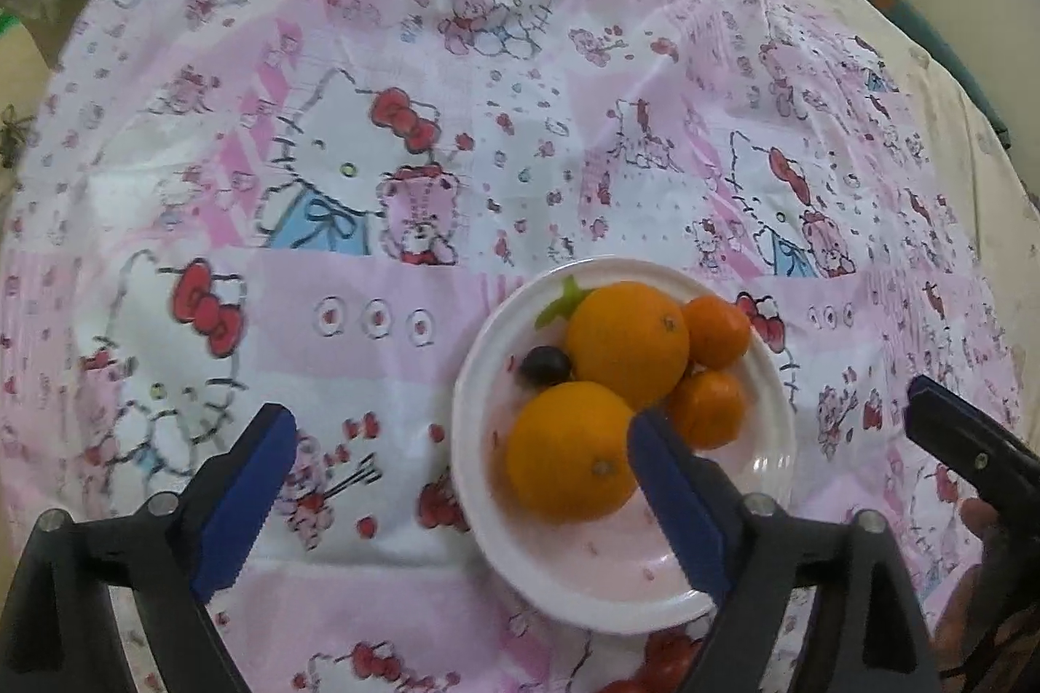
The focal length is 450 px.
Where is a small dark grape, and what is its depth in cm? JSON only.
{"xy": [544, 366], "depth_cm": 20.9}
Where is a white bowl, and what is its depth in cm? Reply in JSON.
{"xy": [609, 576], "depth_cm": 17.6}
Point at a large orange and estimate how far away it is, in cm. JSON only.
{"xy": [625, 343], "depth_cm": 19.3}
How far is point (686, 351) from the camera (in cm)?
19.9
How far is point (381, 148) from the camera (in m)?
0.248
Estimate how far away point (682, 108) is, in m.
0.320
